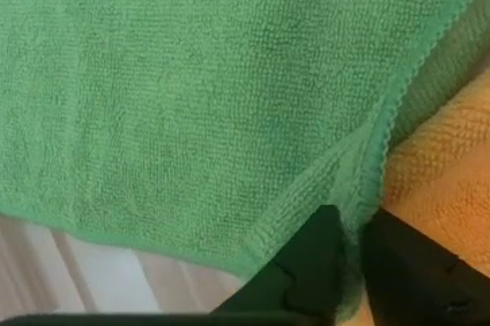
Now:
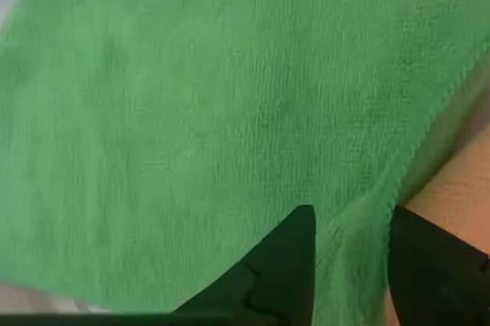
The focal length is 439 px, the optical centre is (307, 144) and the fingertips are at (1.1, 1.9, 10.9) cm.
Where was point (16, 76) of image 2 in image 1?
out of view
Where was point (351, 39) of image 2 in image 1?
out of view
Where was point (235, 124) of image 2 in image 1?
[236, 46]
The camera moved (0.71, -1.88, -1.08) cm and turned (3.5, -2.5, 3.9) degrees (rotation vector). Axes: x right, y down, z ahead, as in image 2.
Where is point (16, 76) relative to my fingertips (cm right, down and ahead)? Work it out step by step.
In image 1: out of view, so can't triangulate
Depth by eye ≈ 22.6 cm
Right of the camera ≈ -15.2 cm
Down from the camera ≈ -3.6 cm
From the fingertips = (right, down, depth) − fingertips = (-15.2, -3.6, 22.6) − (1.1, 1.9, 10.9) = (-16.3, -5.5, 11.7) cm
Is that point where the fingertips would close? no
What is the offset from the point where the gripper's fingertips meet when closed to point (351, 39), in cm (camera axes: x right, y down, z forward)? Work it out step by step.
In image 1: out of view, so can't triangulate
Depth by eye ≈ 15.2 cm
Right of the camera = (x − centre x) × depth / focal length = (351 − 307) × 15.2 / 439 = 1.5 cm
Down from the camera = (y − centre y) × depth / focal length = (39 − 144) × 15.2 / 439 = -3.6 cm
From the fingertips = (right, down, depth) − fingertips = (1.5, -3.6, 15.2) − (1.1, 1.9, 10.9) = (0.4, -5.5, 4.3) cm
Is that point where the fingertips would close? no
